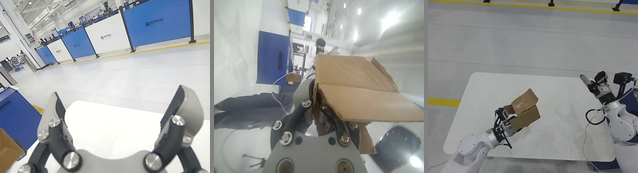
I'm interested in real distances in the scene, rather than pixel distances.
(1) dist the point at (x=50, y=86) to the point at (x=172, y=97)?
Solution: 343 cm
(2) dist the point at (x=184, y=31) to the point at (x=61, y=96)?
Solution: 321 cm
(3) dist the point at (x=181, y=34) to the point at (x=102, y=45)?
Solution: 238 cm
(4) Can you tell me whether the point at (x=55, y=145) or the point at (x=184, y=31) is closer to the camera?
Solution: The point at (x=55, y=145)
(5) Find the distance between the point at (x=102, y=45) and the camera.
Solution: 390 cm
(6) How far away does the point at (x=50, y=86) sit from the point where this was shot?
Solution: 362 cm
